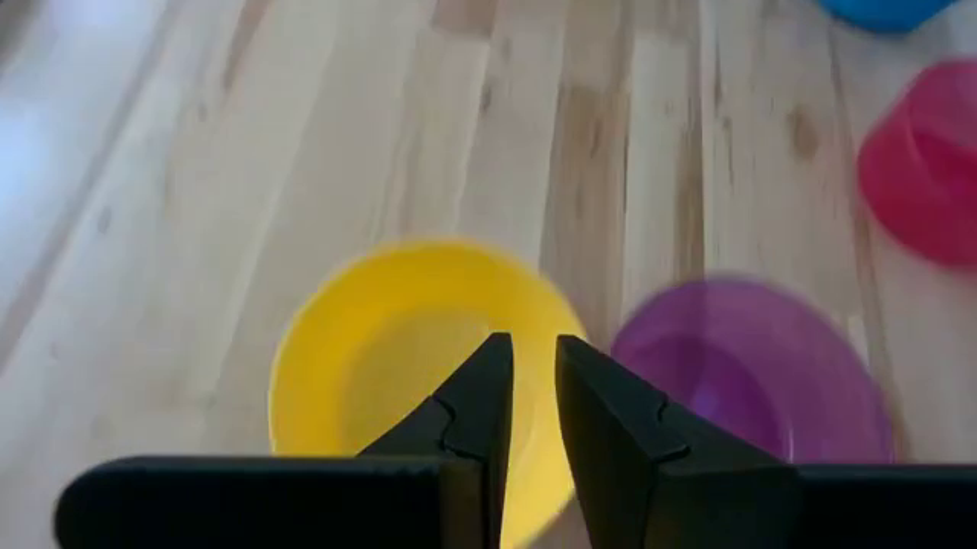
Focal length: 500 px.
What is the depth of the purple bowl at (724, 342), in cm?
23.9
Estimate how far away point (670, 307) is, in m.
0.248
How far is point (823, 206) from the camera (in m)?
0.281
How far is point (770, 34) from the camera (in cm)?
32.5
